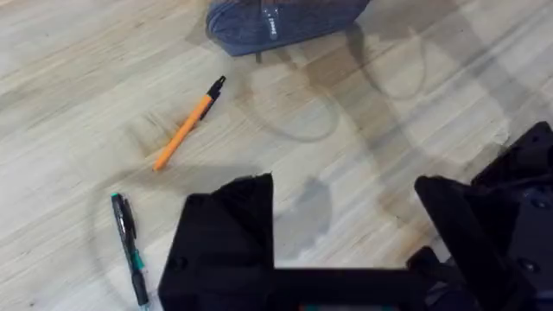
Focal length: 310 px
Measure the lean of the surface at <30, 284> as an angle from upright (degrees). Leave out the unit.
90
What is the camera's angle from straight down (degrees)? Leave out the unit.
17
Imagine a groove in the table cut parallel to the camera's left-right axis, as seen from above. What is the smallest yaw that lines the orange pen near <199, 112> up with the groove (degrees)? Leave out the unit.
57
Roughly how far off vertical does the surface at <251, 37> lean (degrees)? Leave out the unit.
19
